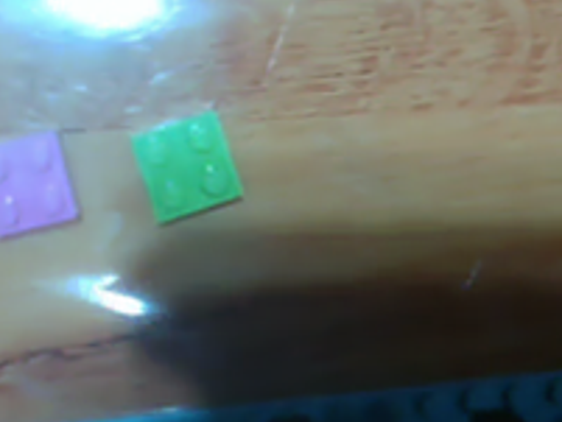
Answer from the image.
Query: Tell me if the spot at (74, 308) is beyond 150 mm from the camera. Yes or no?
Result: Yes.
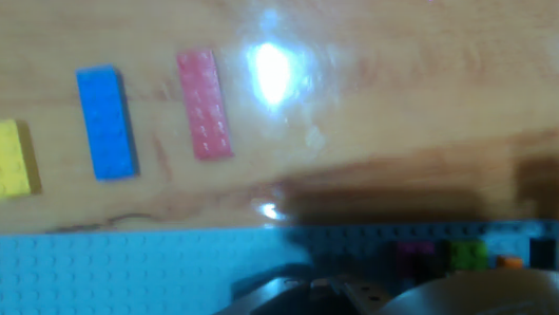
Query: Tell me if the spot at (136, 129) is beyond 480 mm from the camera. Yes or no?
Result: No.
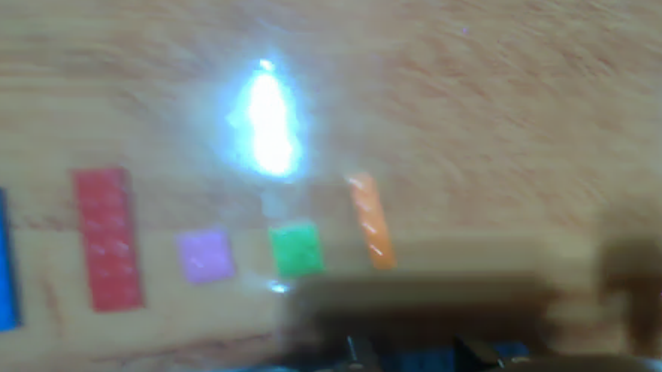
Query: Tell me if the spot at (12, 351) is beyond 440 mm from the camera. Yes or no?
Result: No.
